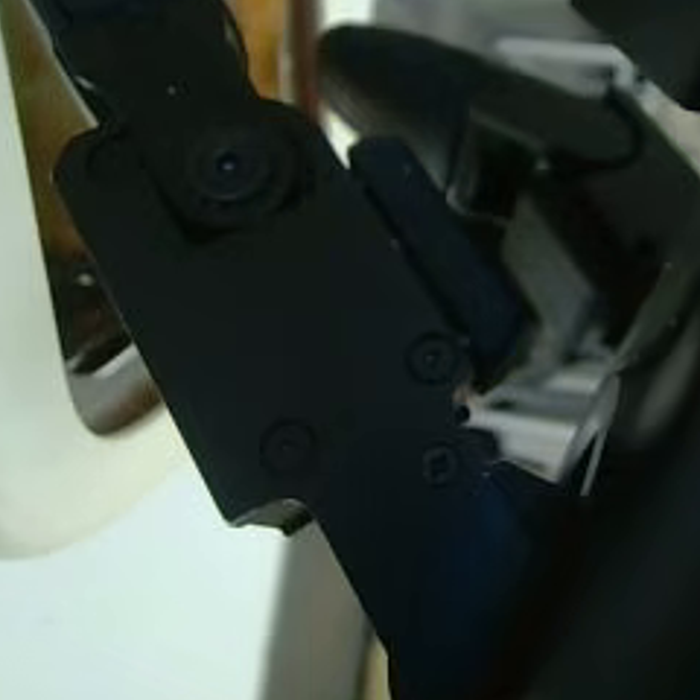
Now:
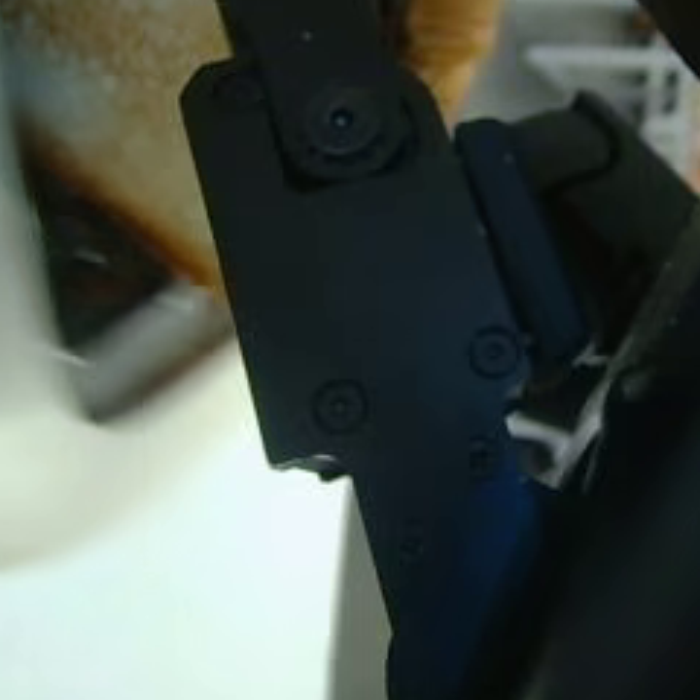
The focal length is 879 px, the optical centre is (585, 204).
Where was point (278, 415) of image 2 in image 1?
on the gripper
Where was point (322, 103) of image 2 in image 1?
moved
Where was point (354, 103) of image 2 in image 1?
moved
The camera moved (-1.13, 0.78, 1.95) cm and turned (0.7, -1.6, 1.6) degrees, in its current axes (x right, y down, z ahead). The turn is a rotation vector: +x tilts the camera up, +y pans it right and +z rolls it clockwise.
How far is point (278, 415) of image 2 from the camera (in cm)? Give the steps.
In image 1: it moves with the camera, so can't triangulate
Estimated depth ≈ 7.3 cm
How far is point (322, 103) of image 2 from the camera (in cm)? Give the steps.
In image 1: it moved, so can't triangulate
Estimated depth ≈ 7.9 cm
